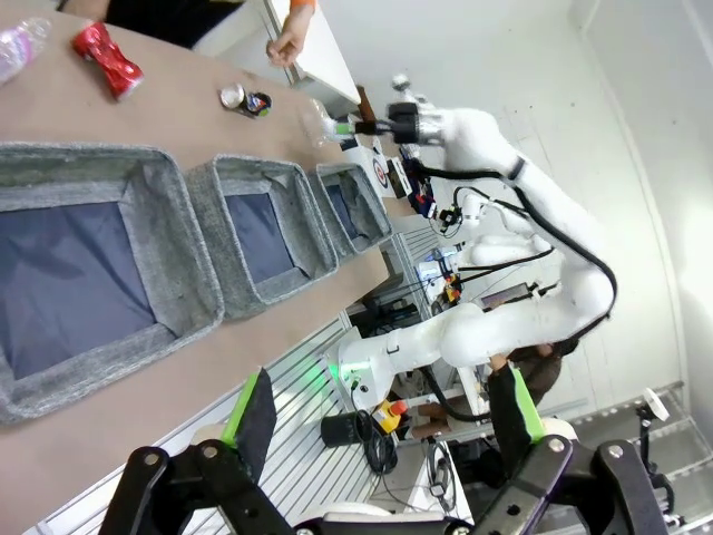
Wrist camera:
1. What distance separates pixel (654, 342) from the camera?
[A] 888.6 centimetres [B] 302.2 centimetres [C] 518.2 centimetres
[B]
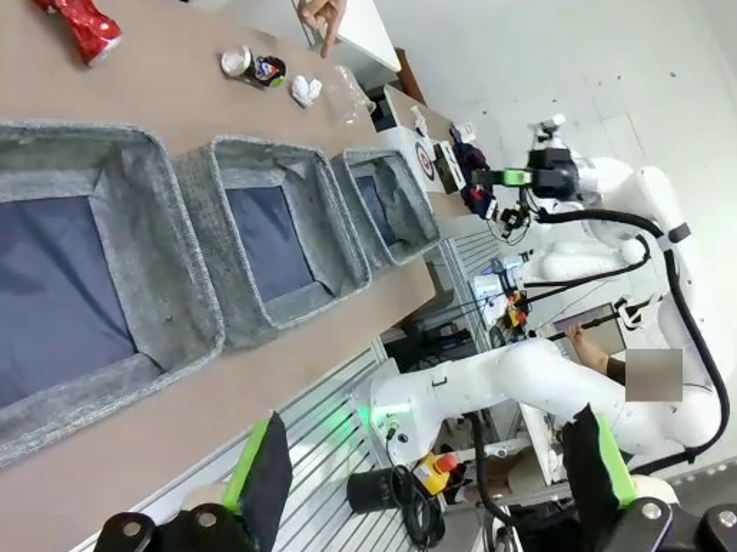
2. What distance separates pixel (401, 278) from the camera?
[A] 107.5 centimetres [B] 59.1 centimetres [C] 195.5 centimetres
[A]
